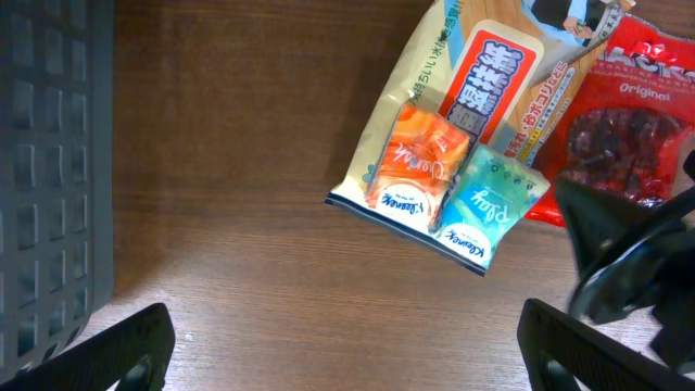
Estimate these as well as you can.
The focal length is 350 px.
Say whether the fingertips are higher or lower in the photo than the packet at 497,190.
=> lower
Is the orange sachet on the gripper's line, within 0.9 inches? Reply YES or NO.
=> NO
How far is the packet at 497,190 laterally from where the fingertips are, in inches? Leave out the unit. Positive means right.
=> +3.8
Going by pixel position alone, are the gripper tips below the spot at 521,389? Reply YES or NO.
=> NO
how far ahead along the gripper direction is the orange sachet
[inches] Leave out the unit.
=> 6.3
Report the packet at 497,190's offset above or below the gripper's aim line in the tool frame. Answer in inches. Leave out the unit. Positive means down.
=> +1.0
